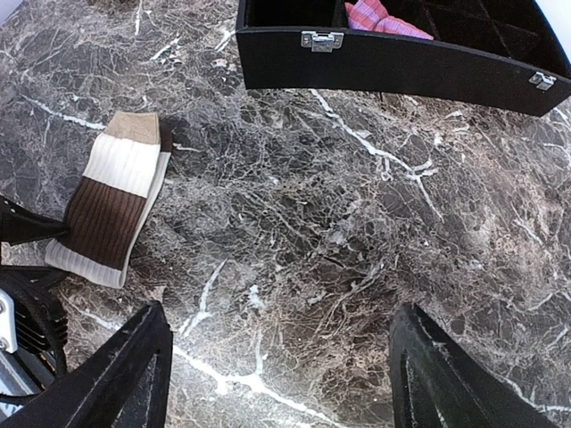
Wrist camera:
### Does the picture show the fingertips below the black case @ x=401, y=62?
yes

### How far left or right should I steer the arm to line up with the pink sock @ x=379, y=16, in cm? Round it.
9 cm right

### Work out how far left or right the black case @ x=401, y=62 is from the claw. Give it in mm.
100 mm right

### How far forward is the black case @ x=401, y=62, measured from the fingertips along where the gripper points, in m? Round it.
0.21 m

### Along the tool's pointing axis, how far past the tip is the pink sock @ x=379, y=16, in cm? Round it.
24 cm

